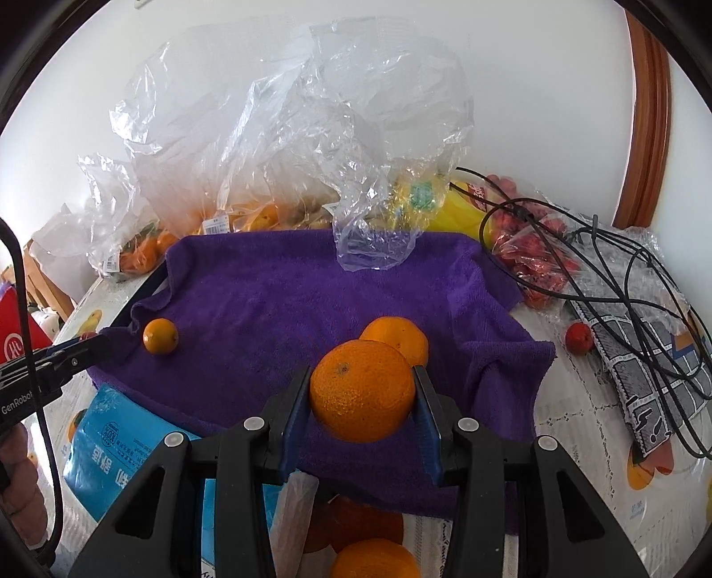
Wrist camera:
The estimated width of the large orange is 3.8cm.
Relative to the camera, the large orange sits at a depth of 8.8cm.
